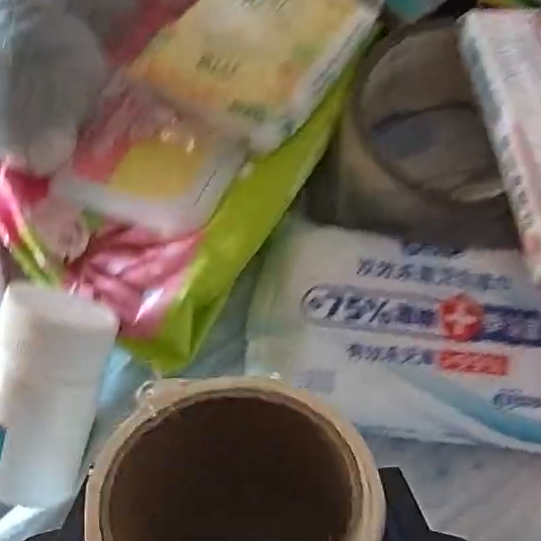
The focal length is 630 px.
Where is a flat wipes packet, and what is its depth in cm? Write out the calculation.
Pixel: (412, 326)
Endpoints: (403, 438), (430, 249)
Apparent size = √((430 - 403)² + (438 - 249)²) = 191 px
True size ≈ 6.0 cm
Depth = focal length · true size / apparent size = 630 · 6.0 / 191 = 19.8 cm
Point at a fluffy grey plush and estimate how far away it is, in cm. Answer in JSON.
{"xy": [17, 32], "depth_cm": 17.7}
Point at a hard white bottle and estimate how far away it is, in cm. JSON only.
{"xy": [37, 407], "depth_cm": 15.9}
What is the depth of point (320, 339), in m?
0.190
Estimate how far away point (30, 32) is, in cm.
17.8
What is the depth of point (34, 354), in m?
0.156
